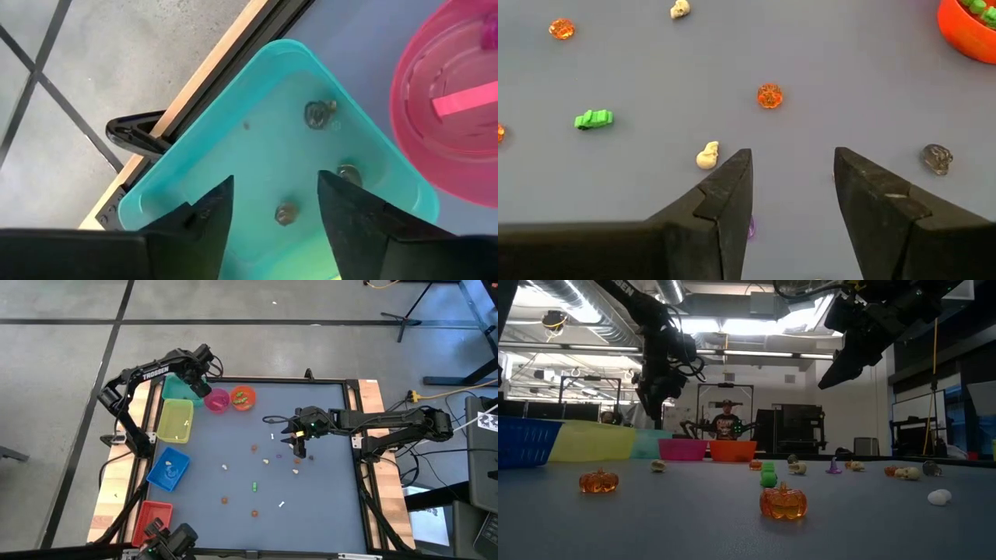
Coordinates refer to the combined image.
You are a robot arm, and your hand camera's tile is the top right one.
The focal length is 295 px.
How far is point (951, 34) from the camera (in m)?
0.276
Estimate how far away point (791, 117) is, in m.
0.261
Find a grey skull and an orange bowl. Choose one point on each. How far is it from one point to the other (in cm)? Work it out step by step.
Grey skull: at (935, 158), depth ~ 22.8 cm
Orange bowl: at (982, 41), depth ~ 25.0 cm
Offset across the image ~ 11.1 cm
Depth offset = 25.0 - 22.8 = 2.2 cm
Total distance = sqrt(offset across the image**2 + depth offset**2) = sqrt(11.1**2 + 2.2**2) = 11.3 cm
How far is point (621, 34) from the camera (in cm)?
31.6
